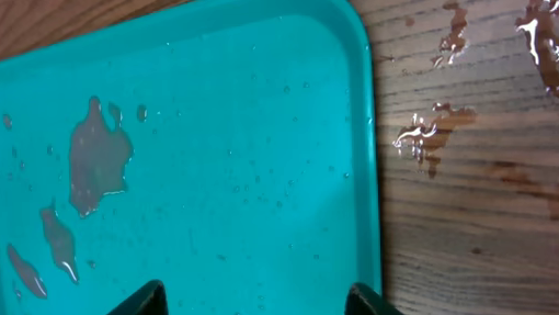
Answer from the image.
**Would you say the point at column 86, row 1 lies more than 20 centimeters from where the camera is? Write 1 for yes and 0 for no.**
1

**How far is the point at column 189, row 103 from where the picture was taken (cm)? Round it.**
That's 23 centimeters.

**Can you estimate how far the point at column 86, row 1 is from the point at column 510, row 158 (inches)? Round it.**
Roughly 12 inches.

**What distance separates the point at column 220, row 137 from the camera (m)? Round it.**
0.22 meters from the camera.

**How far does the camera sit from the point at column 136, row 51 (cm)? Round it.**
I'd estimate 24 centimeters.

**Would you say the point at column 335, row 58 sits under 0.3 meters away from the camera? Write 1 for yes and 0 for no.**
1

